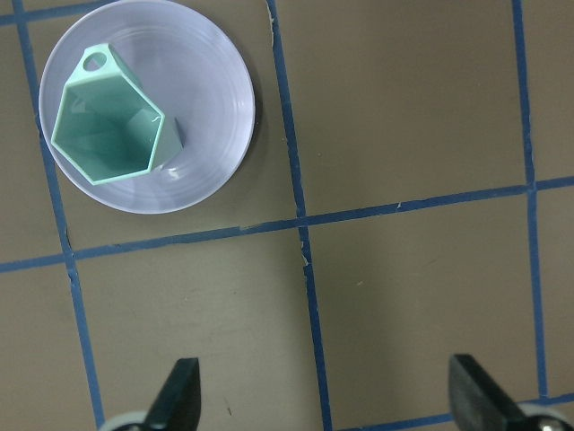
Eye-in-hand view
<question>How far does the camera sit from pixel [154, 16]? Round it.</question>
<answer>It's about 41 centimeters away.</answer>
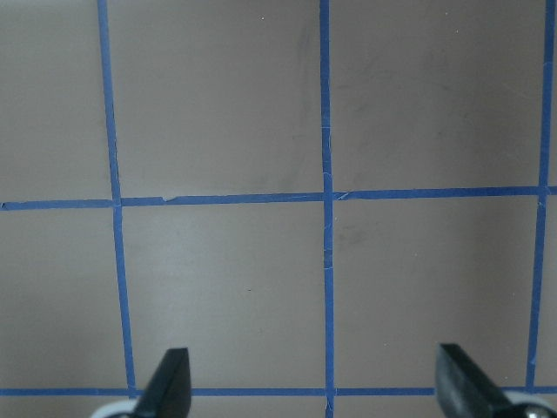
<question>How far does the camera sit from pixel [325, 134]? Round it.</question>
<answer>It's about 45 centimeters away.</answer>
